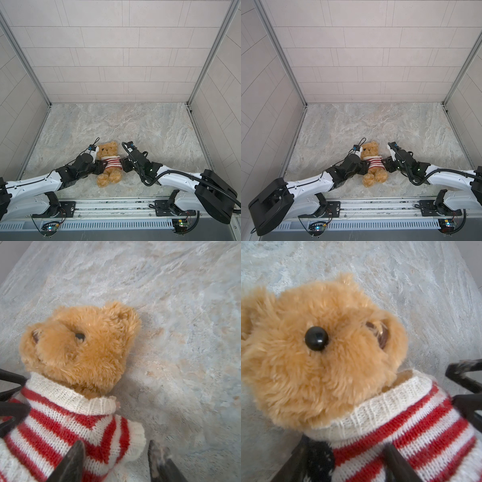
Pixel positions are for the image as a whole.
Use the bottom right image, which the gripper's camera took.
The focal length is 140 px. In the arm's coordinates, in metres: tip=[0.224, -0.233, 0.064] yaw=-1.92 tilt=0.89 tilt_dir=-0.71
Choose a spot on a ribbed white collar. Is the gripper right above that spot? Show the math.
Ribbed white collar: at (379, 407)
Where the gripper would land: (344, 452)
Error right in the picture ≈ 0.012 m
Error up in the picture ≈ 0.025 m
Picture right, in the arm's axes = (cos(yaw), sin(yaw)) = (cos(-1.92), sin(-1.92)) = (-0.342, -0.940)
Picture up, in the arm's axes = (-sin(yaw), cos(yaw)) = (0.940, -0.342)
Move = error right * picture right + error up * picture up = 0.012 * (-0.342, -0.940) + 0.025 * (0.940, -0.342) = (0.019, -0.020) m
New position = tip + move = (0.224, -0.233) + (0.019, -0.020) = (0.243, -0.253) m
Length of the move = sqrt(0.019^2 + (-0.020)^2) = 0.028 m
Lined up (within 0.02 m)? 0.028 >= 0.02, so no
